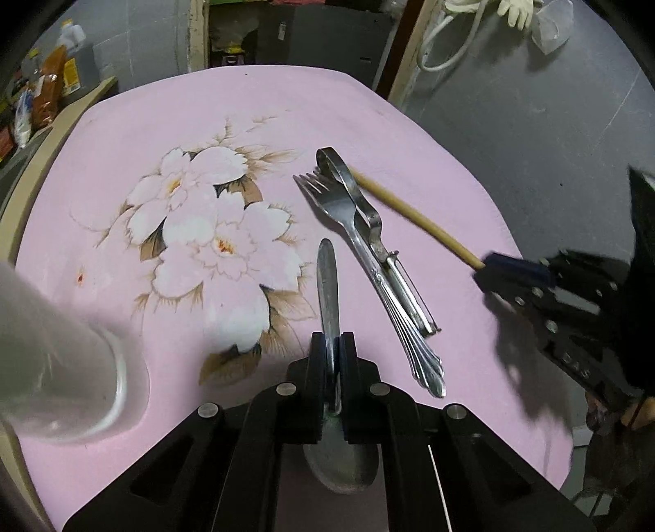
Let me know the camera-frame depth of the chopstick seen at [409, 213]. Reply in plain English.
17.3 centimetres, roughly.
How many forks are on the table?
There is one fork on the table.
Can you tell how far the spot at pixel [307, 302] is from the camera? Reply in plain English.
13.3 centimetres from the camera.
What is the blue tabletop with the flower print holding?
The tabletop with the flower print is pink, not blue, and it holds metal utensils, a wooden stick and a whitish container.
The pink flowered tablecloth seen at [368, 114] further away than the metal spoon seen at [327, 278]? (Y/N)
Y
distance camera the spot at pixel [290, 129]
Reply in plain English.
Looks like 20.6 centimetres.
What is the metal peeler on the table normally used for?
It is normally used to remove the skin from fruits and vegetables.
